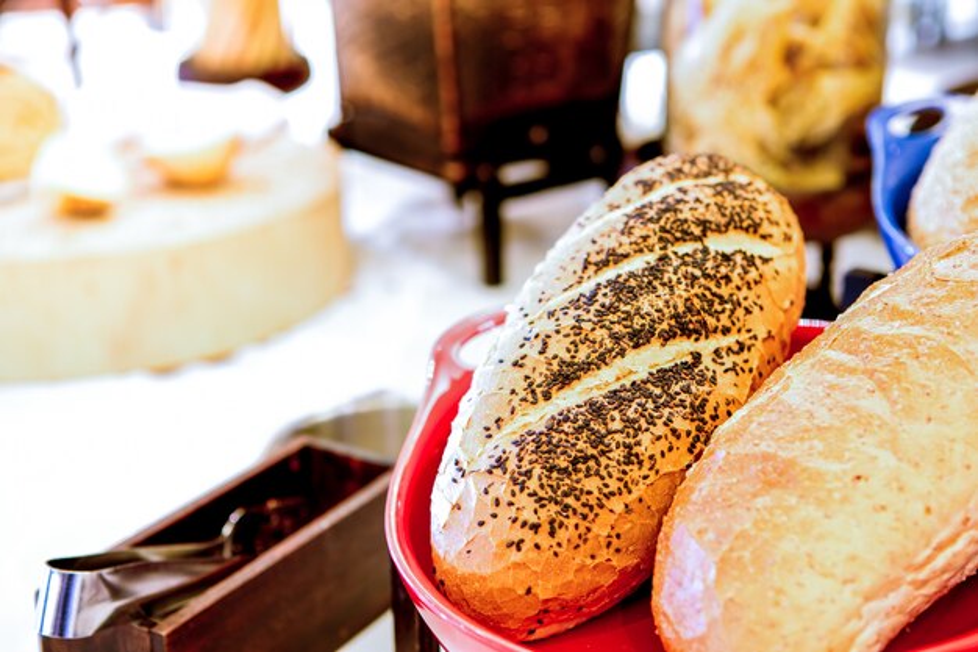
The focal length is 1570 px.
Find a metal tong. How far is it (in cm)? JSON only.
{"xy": [158, 571], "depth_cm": 83.2}
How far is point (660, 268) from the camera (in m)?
0.771
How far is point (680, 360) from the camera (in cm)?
74.1
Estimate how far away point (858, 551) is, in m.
0.637
